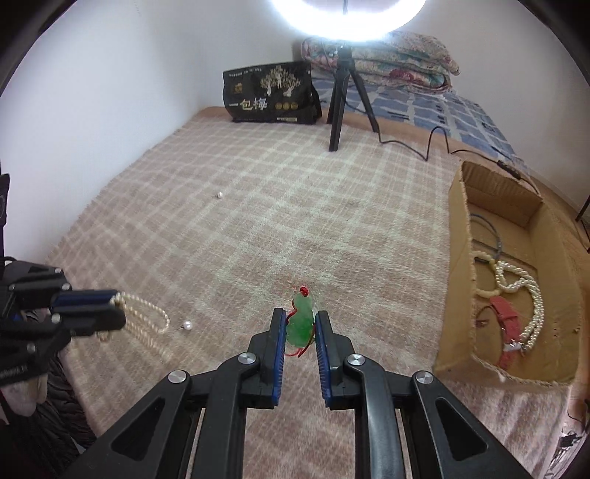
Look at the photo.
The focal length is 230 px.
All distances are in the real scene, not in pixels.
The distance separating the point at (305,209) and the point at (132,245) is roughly 25.4 cm.
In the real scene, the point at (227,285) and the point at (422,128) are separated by 53.0 cm, point to point.
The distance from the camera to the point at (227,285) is 21.8 cm.
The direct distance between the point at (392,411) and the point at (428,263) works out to 19.5 cm.
